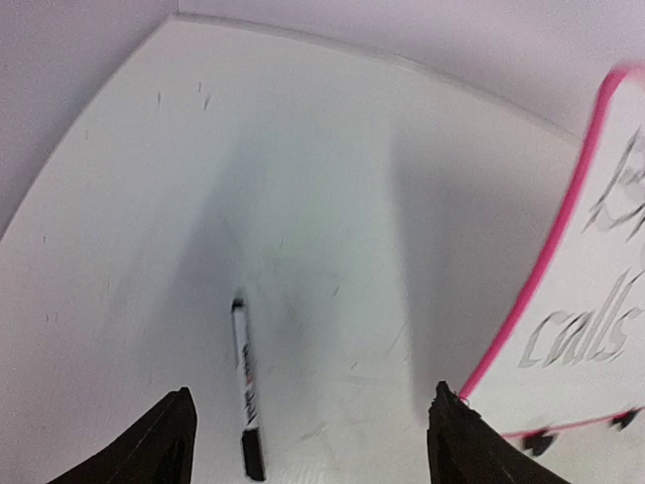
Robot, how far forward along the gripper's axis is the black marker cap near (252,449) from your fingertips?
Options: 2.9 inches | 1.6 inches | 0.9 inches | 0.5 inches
2.9 inches
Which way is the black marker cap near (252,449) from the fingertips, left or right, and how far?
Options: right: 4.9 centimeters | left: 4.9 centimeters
left: 4.9 centimeters
